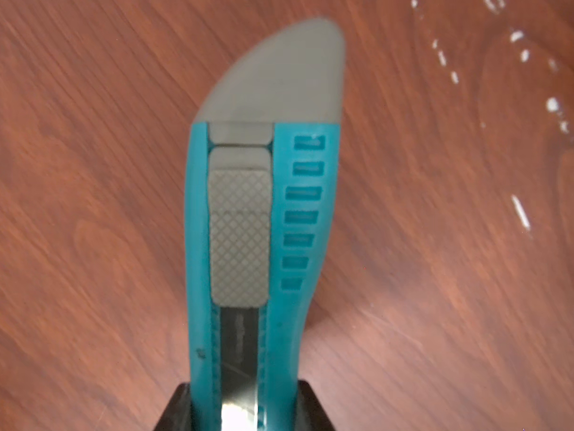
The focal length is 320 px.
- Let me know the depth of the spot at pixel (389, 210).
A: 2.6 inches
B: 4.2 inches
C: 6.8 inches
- B
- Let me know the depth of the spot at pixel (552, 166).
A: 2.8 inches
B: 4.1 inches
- B
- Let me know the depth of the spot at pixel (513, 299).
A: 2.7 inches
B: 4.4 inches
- B
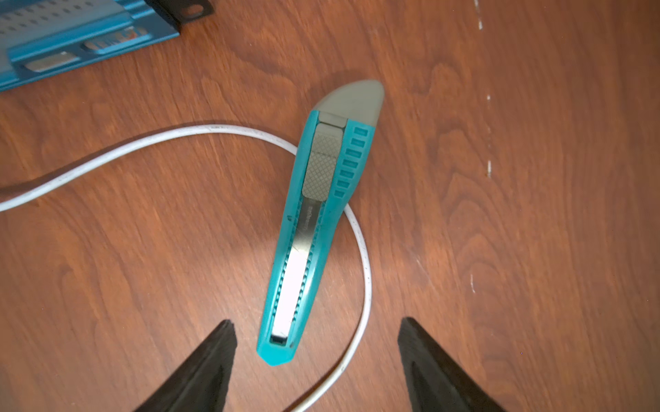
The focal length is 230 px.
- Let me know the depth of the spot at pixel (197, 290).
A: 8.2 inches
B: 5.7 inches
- B
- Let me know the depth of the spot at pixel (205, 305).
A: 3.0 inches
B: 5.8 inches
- B
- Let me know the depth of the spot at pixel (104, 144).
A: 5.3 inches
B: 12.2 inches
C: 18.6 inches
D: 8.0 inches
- A
